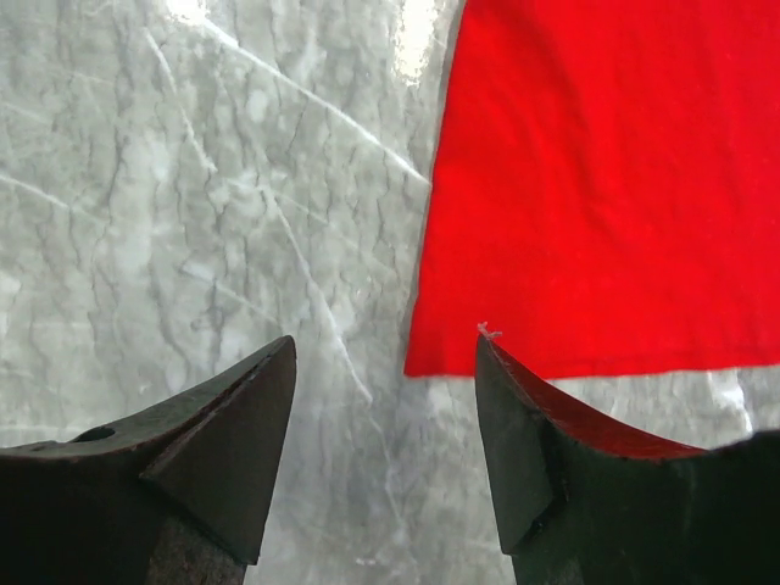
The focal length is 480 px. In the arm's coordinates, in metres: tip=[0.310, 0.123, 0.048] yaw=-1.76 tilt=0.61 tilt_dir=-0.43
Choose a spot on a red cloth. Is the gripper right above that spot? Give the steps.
Red cloth: pixel (605, 213)
Spot straight below the gripper: (371, 309)
Gap right in the image ≈ 0.092 m
Gap up in the image ≈ 0.035 m
Image right, in the arm's axes = (cos(yaw), sin(yaw)) = (cos(-1.76), sin(-1.76)) = (-0.188, -0.982)
Image up, in the arm's axes = (-sin(yaw), cos(yaw)) = (0.982, -0.188)
Move = gap right · image right + gap up · image up = 0.092 · (-0.188, -0.982) + 0.035 · (0.982, -0.188) = (0.017, -0.097) m
Target = tip + move = (0.310, 0.123) + (0.017, -0.097) = (0.327, 0.026) m
Length of the move = √(0.017² + (-0.097)²) = 0.098 m
Lined up (within 0.02 m)? 0.098 ≥ 0.02, so no
